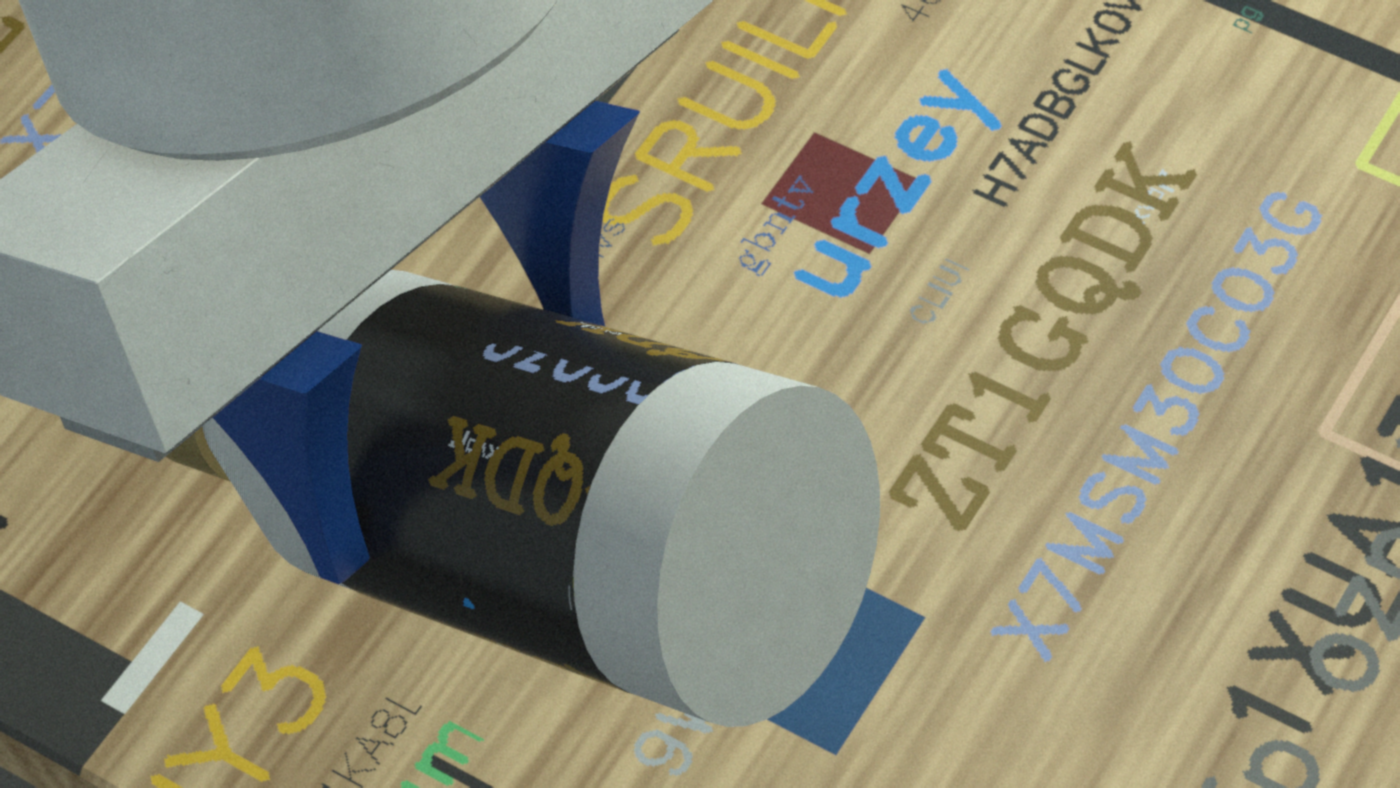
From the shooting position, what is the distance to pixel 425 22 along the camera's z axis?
1.313 feet

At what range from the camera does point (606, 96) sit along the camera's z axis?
0.97 m

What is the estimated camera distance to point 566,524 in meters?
0.43

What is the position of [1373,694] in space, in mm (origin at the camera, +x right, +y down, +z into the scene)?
(178, 79, 850)

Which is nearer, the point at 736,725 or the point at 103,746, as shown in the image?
the point at 736,725

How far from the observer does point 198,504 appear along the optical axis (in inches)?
35.10

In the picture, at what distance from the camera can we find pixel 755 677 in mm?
445

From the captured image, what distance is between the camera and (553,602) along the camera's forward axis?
1.438 feet

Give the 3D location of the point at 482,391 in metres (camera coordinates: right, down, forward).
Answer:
(-0.030, 0.000, 0.450)

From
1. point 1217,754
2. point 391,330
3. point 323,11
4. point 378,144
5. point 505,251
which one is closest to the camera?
point 323,11

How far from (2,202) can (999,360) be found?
1.734 ft

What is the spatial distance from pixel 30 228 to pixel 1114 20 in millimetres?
621

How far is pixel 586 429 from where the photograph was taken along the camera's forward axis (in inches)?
17.20

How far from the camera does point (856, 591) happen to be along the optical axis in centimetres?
46.0

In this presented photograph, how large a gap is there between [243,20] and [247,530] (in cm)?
50.5

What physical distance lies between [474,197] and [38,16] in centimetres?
6.5

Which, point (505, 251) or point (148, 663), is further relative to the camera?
point (505, 251)
